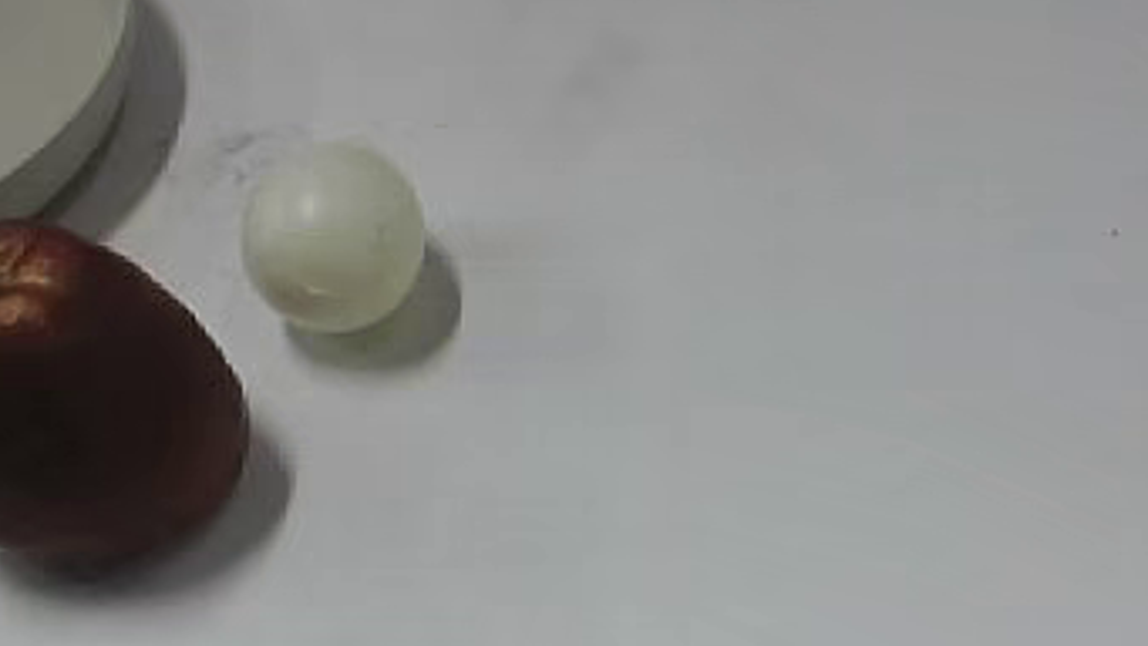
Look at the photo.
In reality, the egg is 4.6 centimetres wide.
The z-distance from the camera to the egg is 40.3 centimetres.
